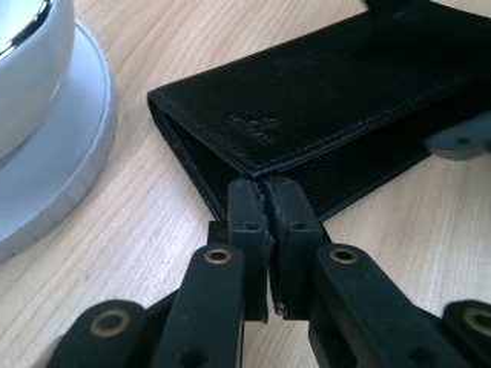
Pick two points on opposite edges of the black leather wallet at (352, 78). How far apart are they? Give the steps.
Physical size ~ 8.7 cm
Edge pixels: (333, 25), (389, 178)
Apparent size = sqrt((389 - 333)**2 + (178 - 25)**2) = 163 px
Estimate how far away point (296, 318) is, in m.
0.080
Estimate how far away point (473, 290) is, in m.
0.149
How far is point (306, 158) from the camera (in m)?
0.101
